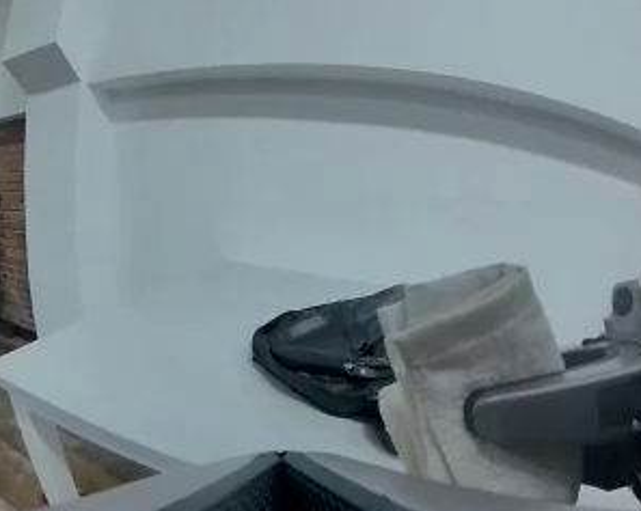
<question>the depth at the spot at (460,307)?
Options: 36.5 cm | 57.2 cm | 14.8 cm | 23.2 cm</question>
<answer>14.8 cm</answer>
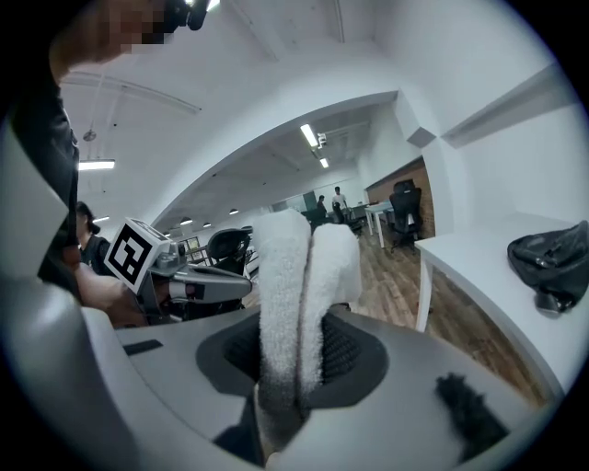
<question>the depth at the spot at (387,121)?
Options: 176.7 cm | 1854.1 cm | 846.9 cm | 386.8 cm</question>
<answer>176.7 cm</answer>
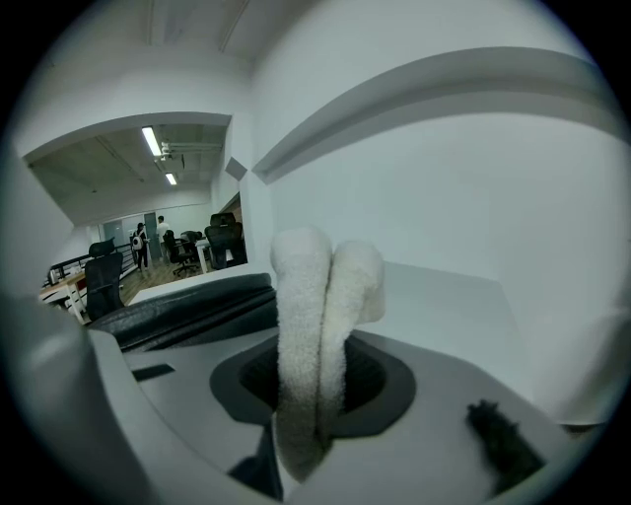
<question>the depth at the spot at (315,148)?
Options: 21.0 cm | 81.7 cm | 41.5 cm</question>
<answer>81.7 cm</answer>
